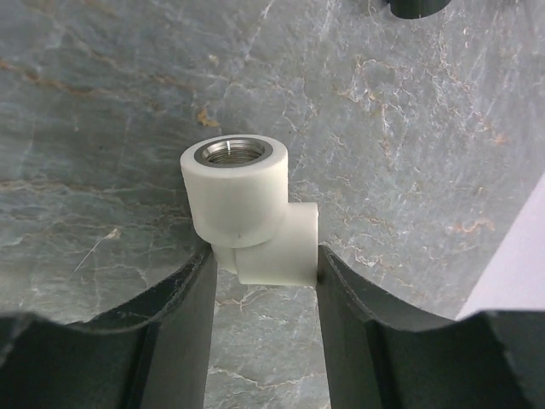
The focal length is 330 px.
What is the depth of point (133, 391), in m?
0.062
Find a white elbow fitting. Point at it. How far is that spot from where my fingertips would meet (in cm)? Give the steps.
Where the fingertips would meet: at (266, 251), depth ≈ 14.9 cm
White elbow fitting: at (261, 236), depth ≈ 12.3 cm
Ahead = object depth − fingertip depth = 12.3 − 14.9 = -2.6 cm
Right of the fingertips ≈ -0.1 cm
Down from the fingertips ≈ -0.9 cm
Straight-line distance = √(ahead² + right² + down²) = √((-2.6)² + (-0.1)² + (-0.9)²) = 2.8 cm
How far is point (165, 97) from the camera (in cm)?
11.5
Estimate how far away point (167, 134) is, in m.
0.120
